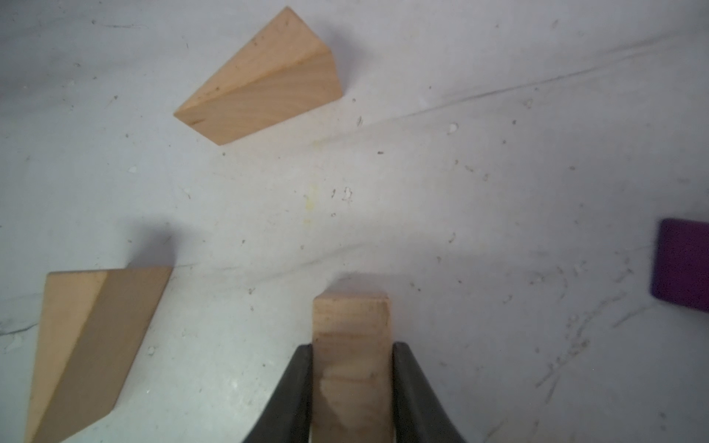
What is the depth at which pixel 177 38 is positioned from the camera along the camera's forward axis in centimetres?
13.8

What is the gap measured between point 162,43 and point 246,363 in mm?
165

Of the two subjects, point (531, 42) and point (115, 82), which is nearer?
point (531, 42)

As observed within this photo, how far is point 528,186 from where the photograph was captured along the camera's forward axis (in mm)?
105

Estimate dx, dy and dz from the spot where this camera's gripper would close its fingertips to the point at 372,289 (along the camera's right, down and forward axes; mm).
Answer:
(9, -22, 10)

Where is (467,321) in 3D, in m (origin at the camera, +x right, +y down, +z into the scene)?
(0.047, 0.039, 0.100)

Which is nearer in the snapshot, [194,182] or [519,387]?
[519,387]

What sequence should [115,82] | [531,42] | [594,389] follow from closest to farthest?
[594,389] < [531,42] < [115,82]

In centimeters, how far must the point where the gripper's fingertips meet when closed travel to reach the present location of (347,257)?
3.7

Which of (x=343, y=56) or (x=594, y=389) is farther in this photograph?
(x=343, y=56)

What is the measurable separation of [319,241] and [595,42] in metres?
0.15

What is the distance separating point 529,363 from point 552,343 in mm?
11

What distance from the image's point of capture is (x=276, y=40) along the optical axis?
9.7 cm

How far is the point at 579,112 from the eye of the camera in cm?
10.7

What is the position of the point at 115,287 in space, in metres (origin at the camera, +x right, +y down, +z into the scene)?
(-0.091, 0.025, 0.096)

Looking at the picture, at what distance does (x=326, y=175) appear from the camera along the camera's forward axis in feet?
0.38

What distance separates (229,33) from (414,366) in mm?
172

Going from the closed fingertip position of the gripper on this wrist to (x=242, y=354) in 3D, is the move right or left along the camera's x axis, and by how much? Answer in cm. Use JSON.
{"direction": "left", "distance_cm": 4.8}

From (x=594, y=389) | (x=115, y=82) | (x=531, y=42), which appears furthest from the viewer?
(x=115, y=82)

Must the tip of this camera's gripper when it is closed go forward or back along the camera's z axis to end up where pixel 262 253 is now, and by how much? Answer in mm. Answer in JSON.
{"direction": "forward", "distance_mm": 18}

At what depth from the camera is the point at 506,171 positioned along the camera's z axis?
0.11 meters

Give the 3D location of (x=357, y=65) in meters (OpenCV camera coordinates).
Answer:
(0.003, -0.069, 0.122)

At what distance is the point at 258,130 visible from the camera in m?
0.12

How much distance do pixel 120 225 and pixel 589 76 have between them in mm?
230

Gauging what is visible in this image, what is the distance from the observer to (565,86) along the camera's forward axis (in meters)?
0.11

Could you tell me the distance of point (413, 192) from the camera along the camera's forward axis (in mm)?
110

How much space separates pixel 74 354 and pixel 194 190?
0.07 metres
